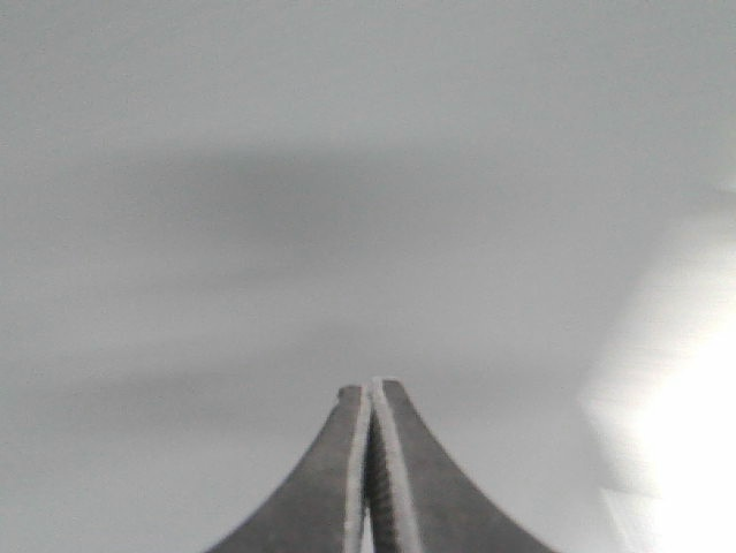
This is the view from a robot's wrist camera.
Pixel (418,510) is how far from the camera? I need it in cm.
=> about 7.1 centimeters
Let me know the depth of pixel (406,490). I need it in cm.
=> about 7.6 centimeters
How far away from the viewer does pixel (348,416) sit? I need it in cm.
=> about 9.8 centimeters
